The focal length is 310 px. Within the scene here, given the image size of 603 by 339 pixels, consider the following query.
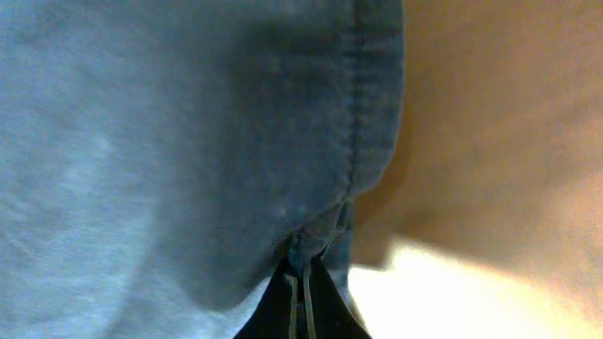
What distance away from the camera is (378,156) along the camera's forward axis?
0.321ft

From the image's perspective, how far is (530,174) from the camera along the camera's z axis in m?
0.084

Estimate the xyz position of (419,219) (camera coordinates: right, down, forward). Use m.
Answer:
(0.037, 0.016, 0.094)

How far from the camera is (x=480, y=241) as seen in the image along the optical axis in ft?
0.299

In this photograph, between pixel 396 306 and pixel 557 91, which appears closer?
pixel 557 91

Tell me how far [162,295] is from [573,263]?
0.483ft

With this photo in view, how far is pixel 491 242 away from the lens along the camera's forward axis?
0.297ft

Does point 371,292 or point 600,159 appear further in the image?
point 371,292

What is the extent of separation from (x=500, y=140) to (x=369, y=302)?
0.066 metres

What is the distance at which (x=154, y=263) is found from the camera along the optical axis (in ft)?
0.423

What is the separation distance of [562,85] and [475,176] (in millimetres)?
31

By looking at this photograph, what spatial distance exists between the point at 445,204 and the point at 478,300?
1.34 inches

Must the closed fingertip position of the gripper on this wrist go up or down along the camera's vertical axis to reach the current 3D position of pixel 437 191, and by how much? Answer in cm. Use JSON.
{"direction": "up", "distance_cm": 2.8}

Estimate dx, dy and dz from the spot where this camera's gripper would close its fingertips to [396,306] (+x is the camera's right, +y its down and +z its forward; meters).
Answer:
(0.033, 0.012, 0.008)

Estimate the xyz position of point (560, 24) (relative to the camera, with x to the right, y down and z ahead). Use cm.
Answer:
(6.5, -3.5, 7.5)

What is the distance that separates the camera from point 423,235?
0.095 m

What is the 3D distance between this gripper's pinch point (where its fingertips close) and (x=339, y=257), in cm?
1.7

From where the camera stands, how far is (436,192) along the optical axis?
0.091m

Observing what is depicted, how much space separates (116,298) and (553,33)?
182 millimetres

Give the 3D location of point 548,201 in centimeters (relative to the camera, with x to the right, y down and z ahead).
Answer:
(7.0, 0.9, 8.4)

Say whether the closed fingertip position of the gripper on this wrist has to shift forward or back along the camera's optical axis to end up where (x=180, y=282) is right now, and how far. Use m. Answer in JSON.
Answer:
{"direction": "forward", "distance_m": 0.033}

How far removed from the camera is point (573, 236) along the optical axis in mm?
85

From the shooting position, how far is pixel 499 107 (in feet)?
0.269

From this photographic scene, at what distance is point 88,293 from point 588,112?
0.194 metres
